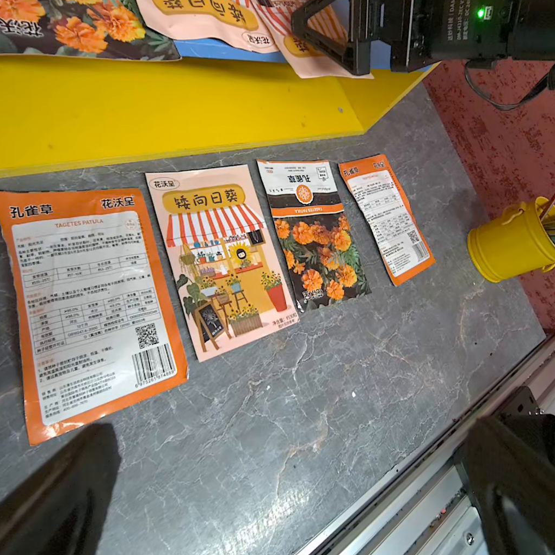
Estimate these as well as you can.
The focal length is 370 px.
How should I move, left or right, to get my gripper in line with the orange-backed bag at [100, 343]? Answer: Confirmed: left.
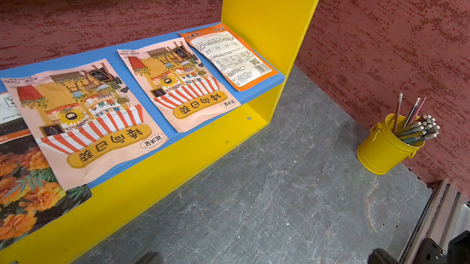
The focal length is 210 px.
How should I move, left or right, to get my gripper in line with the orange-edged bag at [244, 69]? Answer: Confirmed: left.
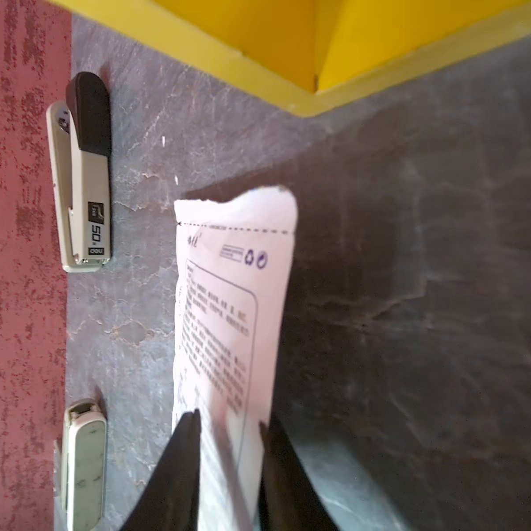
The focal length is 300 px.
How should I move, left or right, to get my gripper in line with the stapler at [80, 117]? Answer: Confirmed: left.
